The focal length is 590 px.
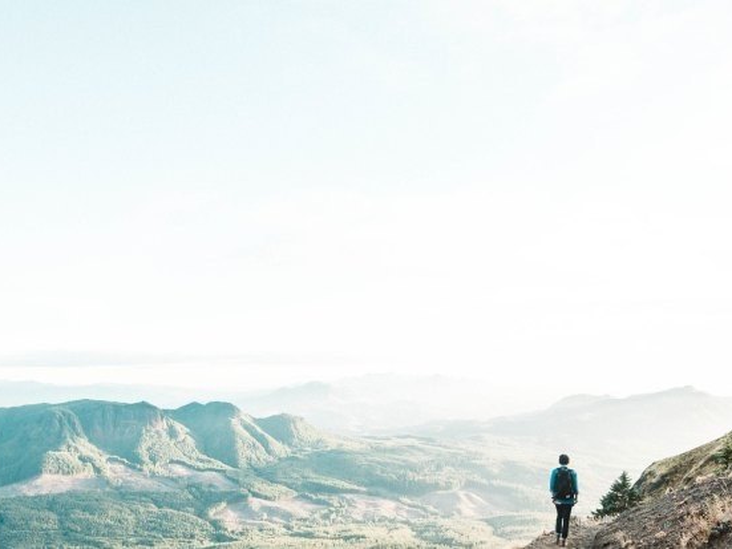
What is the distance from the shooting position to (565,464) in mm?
22611

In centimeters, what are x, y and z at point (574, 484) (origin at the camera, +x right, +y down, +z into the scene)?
(823, 800, 2202)

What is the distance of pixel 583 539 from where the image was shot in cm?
2437

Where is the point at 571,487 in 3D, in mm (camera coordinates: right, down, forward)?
(8164, 8138, 22134)

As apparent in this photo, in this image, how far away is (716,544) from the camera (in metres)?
15.4

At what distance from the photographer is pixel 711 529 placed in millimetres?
16113

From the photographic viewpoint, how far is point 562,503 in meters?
22.3

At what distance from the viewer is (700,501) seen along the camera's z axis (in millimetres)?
20811

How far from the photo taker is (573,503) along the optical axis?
22.4 metres

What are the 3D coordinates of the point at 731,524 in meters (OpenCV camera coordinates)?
(10.37, 6.96, 15.74)

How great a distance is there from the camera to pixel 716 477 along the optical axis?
25.0 metres

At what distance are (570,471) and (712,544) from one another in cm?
677

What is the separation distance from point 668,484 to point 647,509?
613 inches

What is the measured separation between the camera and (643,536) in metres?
19.6
